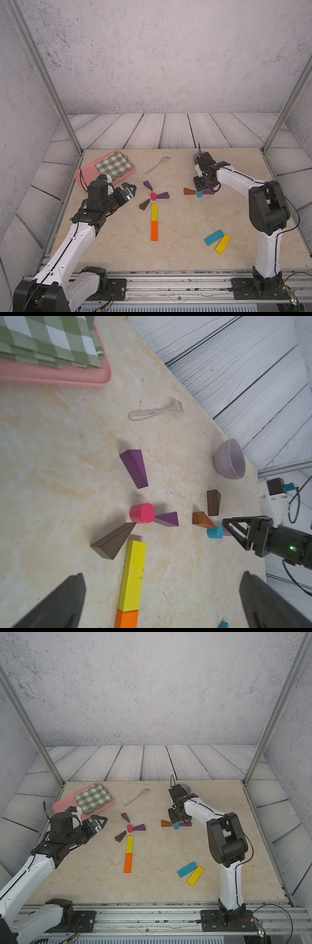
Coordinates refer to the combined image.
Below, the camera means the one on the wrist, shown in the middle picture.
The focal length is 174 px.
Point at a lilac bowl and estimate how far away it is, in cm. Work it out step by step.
Position in the image: (229, 459)
Edges: (227, 440), (230, 478)
Size in pixels = √((230 − 227)² + (478 − 440)²) = 38 px
Actual size ≈ 10.4 cm
Distance from the camera = focal length × actual size / size in pixels = 174 × 10.4 / 38 = 47.6 cm
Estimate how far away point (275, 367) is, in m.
0.473
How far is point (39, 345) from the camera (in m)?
0.217
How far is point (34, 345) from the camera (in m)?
0.212
